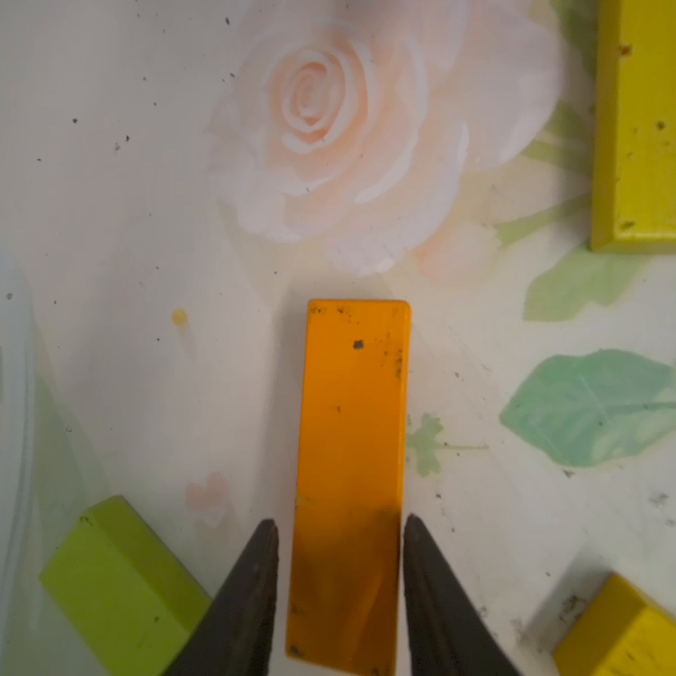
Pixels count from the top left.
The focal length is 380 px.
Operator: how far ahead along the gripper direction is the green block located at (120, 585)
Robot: about 1.3 cm
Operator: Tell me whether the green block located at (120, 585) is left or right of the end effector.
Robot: left
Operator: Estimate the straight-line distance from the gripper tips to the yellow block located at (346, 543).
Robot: about 0.4 cm
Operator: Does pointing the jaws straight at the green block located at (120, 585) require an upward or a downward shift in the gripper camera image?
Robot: down
